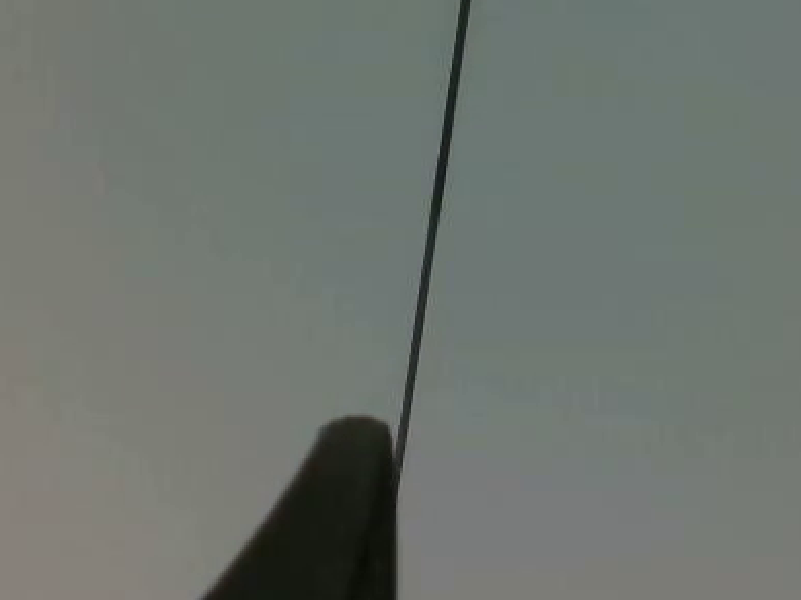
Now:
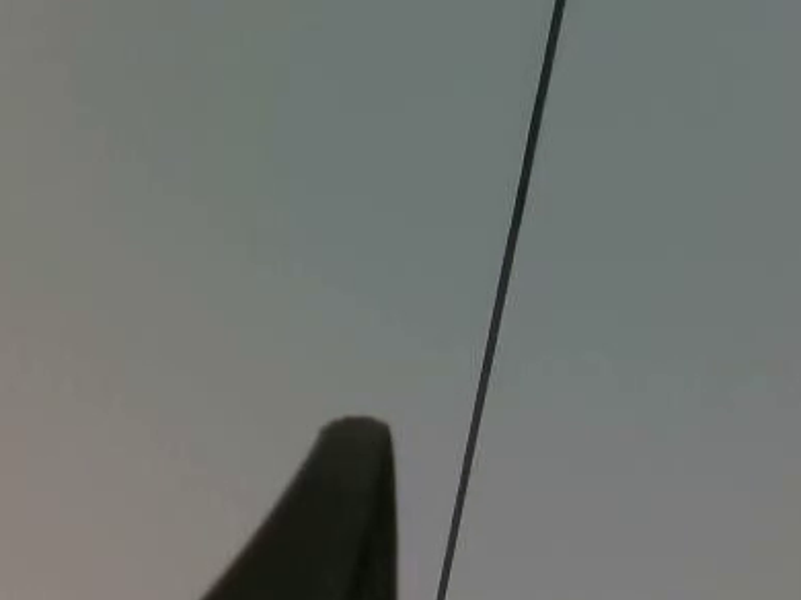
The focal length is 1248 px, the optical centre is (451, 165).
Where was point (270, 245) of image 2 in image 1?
[187, 243]
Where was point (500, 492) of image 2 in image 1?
[433, 481]
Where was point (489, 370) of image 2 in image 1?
[416, 360]
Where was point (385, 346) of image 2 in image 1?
[309, 340]
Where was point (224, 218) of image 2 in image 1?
[139, 218]
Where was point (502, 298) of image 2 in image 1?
[425, 287]
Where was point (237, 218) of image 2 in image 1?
[151, 218]
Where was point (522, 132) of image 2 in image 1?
[436, 119]
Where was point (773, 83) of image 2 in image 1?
[682, 60]
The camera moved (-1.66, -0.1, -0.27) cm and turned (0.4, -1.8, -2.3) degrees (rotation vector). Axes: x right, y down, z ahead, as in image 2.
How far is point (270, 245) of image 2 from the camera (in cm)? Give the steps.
Same point in image 1: (187, 243)
Lens distortion: small
With the camera's turn undone = (187, 243) rotated by (-0.4, 1.8, 2.3) degrees = (225, 241)
Parallax in x = 225 - 270 = -45 px
Pixels from centre = 225 - 451 = -226 px
Depth = (focal length * move right - pixels from centre * move ahead) / parallax = (1248 * (-1.66) - (-226) * (-0.27)) / (-45) = (-2071.68 - 61.02) / (-45) = -2132.7 / (-45) = 47.4 cm
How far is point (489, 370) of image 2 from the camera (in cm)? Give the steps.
Same point in image 1: (416, 360)
Lens distortion: small
With the camera's turn undone = (416, 360) rotated by (-0.4, 1.8, 2.3) degrees = (447, 368)
Parallax in x = 447 - 489 = -42 px
Pixels from centre = 447 - 451 = -4 px
Depth = (focal length * move right - pixels from centre * move ahead) / parallax = (1248 * (-1.66) - (-4) * (-0.27)) / (-42) = (-2071.68 - 1.08) / (-42) = -2072.76 / (-42) = 49.4 cm
